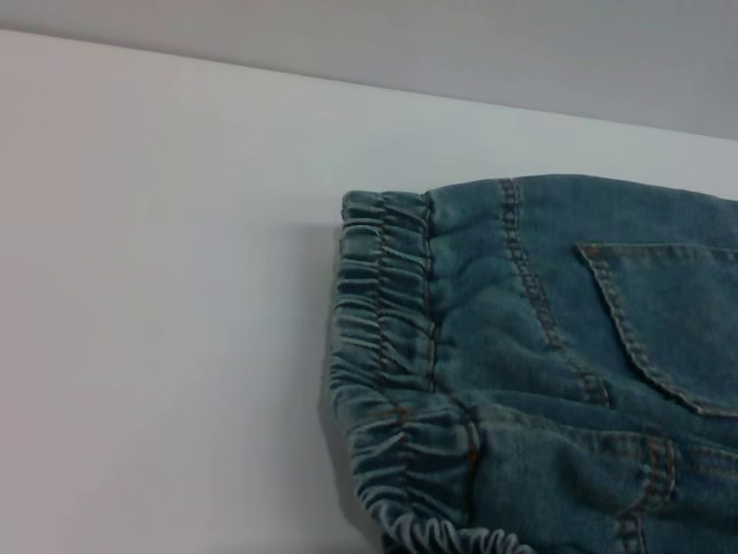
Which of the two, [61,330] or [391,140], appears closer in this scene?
[61,330]

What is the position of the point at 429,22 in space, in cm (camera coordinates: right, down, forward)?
(4.1, -15.5, 42.5)

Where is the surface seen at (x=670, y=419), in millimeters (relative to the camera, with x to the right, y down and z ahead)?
(147, 66, 337)

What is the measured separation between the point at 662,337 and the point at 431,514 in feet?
0.572

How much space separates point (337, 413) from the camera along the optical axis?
0.310 m

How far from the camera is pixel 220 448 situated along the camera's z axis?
0.303 meters

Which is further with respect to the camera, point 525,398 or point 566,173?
point 566,173

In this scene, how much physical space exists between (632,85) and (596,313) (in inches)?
6.87

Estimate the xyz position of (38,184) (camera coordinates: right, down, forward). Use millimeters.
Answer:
(-163, -49, 359)

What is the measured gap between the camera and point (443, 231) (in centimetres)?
37.5

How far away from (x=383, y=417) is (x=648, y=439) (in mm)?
122

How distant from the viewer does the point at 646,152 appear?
0.466 metres

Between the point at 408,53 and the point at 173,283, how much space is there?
212 millimetres

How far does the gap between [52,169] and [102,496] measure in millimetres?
176

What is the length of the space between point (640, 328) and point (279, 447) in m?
0.203

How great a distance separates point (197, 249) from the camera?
1.160 feet

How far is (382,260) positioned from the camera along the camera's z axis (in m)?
0.357

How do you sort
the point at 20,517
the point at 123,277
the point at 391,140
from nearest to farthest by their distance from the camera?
the point at 20,517, the point at 123,277, the point at 391,140

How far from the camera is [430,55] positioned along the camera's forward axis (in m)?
0.442

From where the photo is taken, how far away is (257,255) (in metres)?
0.358

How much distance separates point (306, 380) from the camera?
32.9 centimetres

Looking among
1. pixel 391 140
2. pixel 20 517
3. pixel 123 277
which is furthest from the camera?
pixel 391 140
